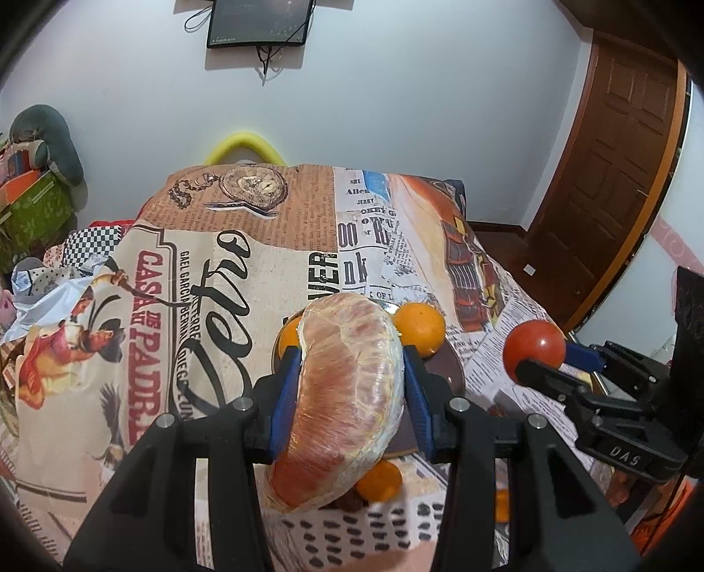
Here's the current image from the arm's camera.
[request] Please tell me the depth of point column 447, row 116 as seen from the camera. In m, please. Use a full sentence.
[reply] From the look of it, point column 447, row 116 is 1.182 m from the camera.
[request] Camera distance of point column 366, row 485 in m? Use a full sentence.
[reply] In this image, the depth of point column 366, row 485 is roughly 0.161 m.
[request] Measure how far point column 208, row 188 and point column 408, row 203 are from each other. In m, please. Use a full sentence.
[reply] The distance from point column 208, row 188 to point column 408, row 203 is 0.366 m.
[request] In this picture, how far from the camera is point column 440, row 158 in m? Use a full sentence.
[reply] From the viewpoint of this photo, point column 440, row 158 is 1.364 m away.
[request] i need the depth for point column 559, row 393
In m, please. Use a full sentence.
[reply] The image puts point column 559, row 393 at a depth of 0.111 m.
